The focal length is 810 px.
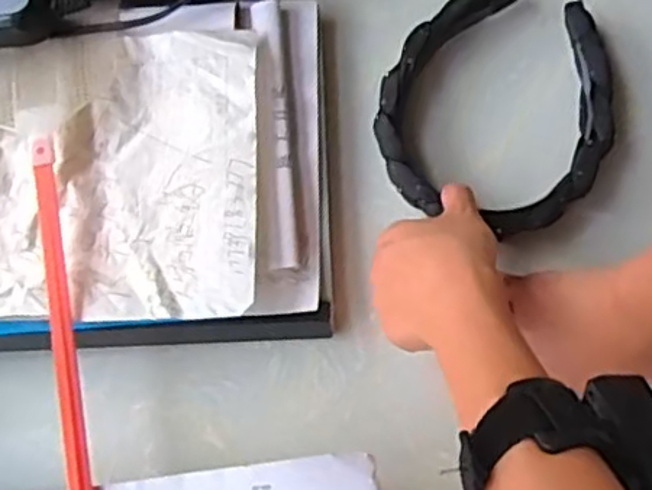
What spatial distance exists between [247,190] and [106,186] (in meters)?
0.090

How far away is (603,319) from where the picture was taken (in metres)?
0.403

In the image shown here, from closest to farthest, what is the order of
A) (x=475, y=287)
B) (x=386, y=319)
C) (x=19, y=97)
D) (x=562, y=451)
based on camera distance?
1. (x=562, y=451)
2. (x=475, y=287)
3. (x=386, y=319)
4. (x=19, y=97)

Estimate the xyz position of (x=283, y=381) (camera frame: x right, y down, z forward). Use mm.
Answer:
(-26, 85, 513)

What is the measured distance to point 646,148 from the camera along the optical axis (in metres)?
0.510

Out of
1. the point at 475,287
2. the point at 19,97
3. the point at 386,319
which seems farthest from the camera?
the point at 19,97

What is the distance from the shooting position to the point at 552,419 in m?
0.308

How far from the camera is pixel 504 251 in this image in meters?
0.498

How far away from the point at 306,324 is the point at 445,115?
0.164 metres

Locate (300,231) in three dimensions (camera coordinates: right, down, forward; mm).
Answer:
(-15, -9, 500)

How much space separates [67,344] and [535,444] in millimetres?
287

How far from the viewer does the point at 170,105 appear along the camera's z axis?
50.7cm

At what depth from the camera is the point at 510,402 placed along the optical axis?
0.315 m

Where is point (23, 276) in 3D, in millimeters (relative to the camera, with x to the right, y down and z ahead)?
(-179, 18, 491)

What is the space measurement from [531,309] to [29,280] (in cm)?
29.1

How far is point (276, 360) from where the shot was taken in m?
0.514

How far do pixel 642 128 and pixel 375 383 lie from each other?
23.5 cm

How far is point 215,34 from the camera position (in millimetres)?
512

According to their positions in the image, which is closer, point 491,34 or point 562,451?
point 562,451

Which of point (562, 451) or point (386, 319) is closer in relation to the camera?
point (562, 451)

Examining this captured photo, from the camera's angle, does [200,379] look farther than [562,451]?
Yes

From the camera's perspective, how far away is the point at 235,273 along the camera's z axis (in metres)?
0.473

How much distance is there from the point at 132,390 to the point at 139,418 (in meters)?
0.017
